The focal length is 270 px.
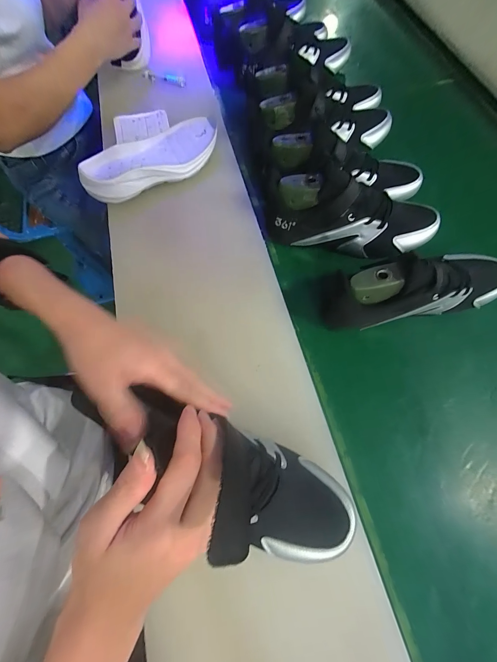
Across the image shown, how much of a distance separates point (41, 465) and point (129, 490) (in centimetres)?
19.0

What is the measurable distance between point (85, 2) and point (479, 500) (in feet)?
3.19

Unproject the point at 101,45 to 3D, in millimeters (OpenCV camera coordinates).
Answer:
(-232, -452, 436)

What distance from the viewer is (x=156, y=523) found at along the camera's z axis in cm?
15.6

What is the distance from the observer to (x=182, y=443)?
179 millimetres

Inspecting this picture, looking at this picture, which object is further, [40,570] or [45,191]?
[45,191]

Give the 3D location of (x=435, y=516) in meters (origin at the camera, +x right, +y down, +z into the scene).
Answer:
(0.222, 0.220, 0.321)

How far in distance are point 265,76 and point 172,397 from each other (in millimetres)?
588

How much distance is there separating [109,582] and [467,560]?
383 mm

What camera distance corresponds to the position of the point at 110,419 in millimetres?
220

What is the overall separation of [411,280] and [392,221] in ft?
0.47

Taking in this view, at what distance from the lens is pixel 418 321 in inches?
15.67

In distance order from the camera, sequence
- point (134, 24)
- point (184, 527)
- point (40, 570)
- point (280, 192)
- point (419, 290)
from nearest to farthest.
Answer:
point (184, 527)
point (40, 570)
point (419, 290)
point (280, 192)
point (134, 24)

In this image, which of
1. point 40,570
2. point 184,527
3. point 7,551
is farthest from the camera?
point 40,570

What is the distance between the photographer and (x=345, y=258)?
0.46 meters

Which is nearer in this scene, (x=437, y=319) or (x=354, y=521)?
(x=354, y=521)

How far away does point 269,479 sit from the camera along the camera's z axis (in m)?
0.25

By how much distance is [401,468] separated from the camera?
34.4 cm

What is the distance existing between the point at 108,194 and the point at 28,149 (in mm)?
366

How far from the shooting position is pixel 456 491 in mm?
328

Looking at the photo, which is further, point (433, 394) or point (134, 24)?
point (134, 24)

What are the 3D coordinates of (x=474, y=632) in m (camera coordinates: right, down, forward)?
(0.248, 0.330, 0.295)

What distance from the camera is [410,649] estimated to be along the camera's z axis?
0.914ft
